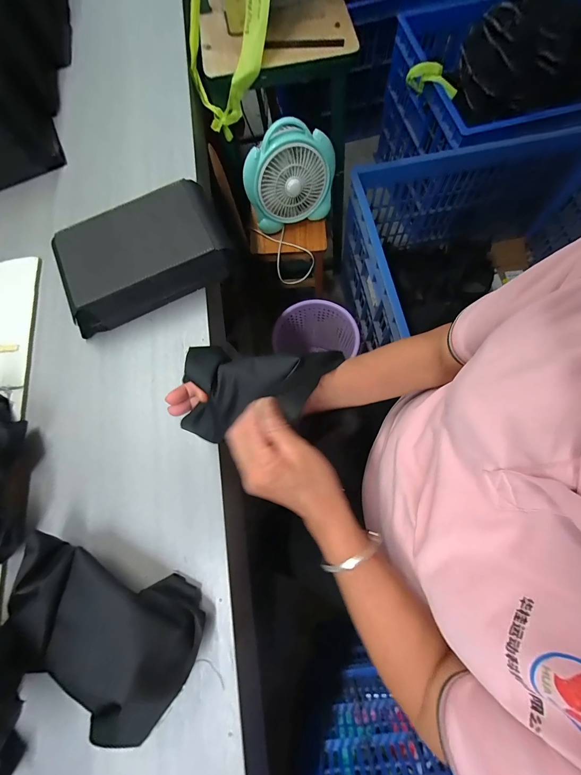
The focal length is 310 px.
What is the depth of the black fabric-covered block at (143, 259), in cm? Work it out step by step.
Endpoints: (64, 292), (223, 224)
Real size ≈ 27.8 cm
Size in the image = sqrt((223 - 64)^2 + (292 - 224)^2) = 173 px
Distance from the camera = focal length * real size / size in the image = 310 * 27.8 / 173 = 49.8 cm
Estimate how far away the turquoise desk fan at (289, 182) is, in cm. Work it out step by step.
Endpoints: (279, 118), (279, 231)
Real size ≈ 30.0 cm
Size in the image = 231 - 118 = 113 px
Distance from the camera = focal length * real size / size in the image = 310 * 30.0 / 113 = 82.3 cm
